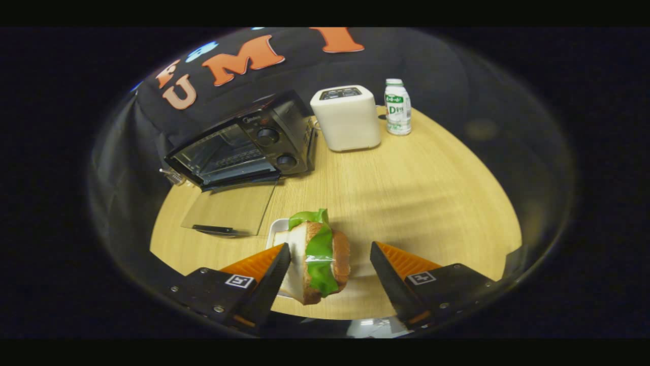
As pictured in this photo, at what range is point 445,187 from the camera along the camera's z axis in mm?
250

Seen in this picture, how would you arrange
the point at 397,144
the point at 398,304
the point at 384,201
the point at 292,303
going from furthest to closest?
the point at 397,144 → the point at 384,201 → the point at 292,303 → the point at 398,304

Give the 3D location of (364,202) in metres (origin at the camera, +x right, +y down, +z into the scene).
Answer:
(0.059, 0.024, 0.279)

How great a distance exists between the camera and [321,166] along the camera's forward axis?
36.6 centimetres

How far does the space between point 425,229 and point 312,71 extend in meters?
0.63

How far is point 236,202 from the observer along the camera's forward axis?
363 millimetres

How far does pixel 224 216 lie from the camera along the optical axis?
1.126 ft

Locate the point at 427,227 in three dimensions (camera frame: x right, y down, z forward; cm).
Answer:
(14.9, 6.6, 21.8)

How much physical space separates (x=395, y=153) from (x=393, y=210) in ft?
0.52

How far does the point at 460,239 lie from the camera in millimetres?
185

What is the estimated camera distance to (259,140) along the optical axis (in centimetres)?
24.3

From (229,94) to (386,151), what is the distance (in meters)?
0.69

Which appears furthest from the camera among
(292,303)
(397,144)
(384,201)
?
(397,144)

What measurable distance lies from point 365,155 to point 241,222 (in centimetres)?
32.0

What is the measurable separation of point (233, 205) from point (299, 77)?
0.54 metres

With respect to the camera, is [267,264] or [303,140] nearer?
[267,264]

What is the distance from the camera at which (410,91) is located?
0.48 metres

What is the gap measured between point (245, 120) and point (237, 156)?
252 millimetres

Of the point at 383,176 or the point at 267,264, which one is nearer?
the point at 267,264

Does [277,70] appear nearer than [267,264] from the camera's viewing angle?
No

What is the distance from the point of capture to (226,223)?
1.066 feet

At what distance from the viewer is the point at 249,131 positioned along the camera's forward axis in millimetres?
232

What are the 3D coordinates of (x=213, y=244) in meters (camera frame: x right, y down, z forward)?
(-0.272, 0.147, 0.299)
